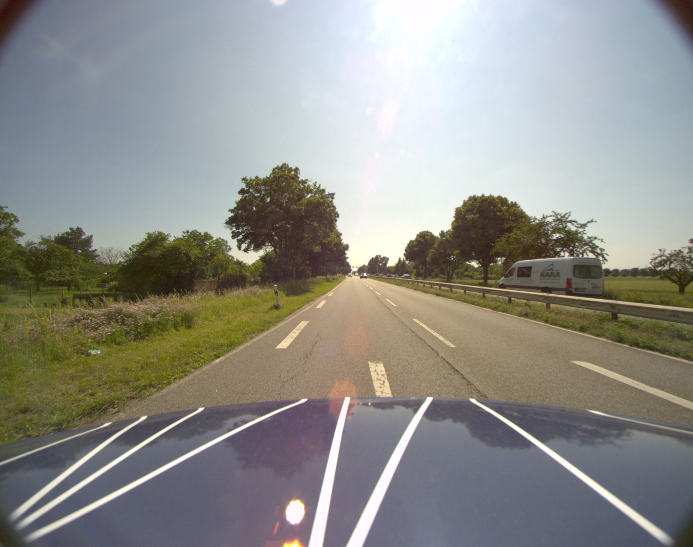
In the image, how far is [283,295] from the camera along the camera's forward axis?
1582cm

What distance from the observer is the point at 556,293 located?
1435 centimetres

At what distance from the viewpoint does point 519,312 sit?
8.59 meters

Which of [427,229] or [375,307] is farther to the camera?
[427,229]

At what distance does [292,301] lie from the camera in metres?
14.3

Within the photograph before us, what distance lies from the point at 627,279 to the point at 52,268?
5834cm

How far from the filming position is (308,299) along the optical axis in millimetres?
15015

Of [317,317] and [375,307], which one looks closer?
[317,317]

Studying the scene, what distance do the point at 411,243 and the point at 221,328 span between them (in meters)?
72.4

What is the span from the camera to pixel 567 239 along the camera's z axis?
2287cm

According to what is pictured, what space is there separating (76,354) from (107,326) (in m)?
1.47

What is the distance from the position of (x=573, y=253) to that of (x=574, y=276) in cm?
1238

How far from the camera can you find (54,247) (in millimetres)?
32731

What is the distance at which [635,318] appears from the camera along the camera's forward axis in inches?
215

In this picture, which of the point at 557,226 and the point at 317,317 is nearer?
the point at 317,317

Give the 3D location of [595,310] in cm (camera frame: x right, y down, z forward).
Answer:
(648, 89, 635)

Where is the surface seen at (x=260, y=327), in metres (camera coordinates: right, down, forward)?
(-2.74, 1.59, 7.59)

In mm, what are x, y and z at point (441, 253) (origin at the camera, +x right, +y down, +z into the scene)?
(18710, -4616, 48410)

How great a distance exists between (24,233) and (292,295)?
150 ft

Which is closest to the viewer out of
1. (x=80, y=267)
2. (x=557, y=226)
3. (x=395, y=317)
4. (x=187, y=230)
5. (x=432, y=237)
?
(x=395, y=317)

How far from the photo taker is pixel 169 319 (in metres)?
6.59

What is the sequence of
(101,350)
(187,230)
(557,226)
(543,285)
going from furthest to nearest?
(187,230), (557,226), (543,285), (101,350)

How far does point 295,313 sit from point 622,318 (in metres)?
9.78
